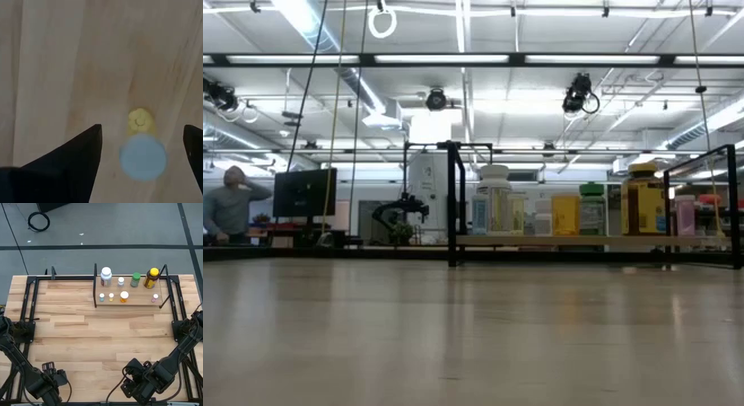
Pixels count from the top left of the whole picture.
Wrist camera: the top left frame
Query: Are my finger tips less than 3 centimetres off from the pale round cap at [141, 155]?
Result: yes
